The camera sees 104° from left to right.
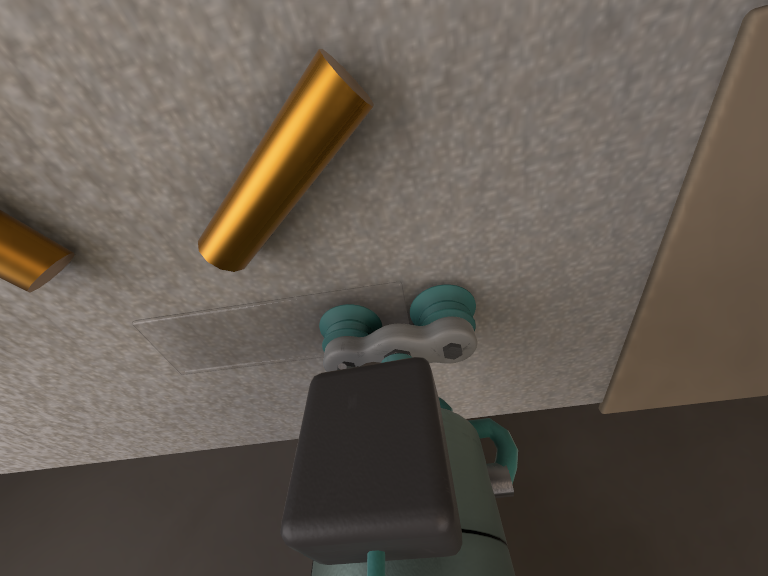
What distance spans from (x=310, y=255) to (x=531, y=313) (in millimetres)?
115

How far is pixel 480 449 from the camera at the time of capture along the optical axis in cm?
9.2

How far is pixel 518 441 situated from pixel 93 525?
1425mm

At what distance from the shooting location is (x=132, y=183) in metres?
0.115

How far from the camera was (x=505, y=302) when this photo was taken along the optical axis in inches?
5.98

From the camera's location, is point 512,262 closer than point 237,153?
No

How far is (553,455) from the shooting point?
83.8 cm

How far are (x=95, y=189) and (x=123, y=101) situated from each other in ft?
0.130

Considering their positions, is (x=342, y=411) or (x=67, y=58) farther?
(x=67, y=58)

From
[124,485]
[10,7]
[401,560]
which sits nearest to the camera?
[401,560]

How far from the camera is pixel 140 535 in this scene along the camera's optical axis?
0.951 metres

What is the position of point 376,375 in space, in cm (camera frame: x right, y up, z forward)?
(-0.2, -2.1, 7.3)

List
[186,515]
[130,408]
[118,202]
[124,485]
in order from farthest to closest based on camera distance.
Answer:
1. [124,485]
2. [186,515]
3. [130,408]
4. [118,202]

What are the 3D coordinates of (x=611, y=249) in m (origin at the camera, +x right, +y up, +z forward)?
(0.100, 0.017, 0.132)

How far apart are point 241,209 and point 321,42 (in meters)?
0.056

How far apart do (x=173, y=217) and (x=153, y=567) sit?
4.164 feet

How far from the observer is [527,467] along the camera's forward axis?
0.831 metres

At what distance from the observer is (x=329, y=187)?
0.115m

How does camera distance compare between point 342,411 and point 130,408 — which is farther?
point 130,408

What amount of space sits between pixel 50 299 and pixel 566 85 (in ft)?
0.799

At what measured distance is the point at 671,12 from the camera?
0.084 metres

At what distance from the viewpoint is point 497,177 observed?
113 mm

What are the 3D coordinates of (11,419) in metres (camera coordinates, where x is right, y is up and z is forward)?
(-0.283, -0.100, 0.229)
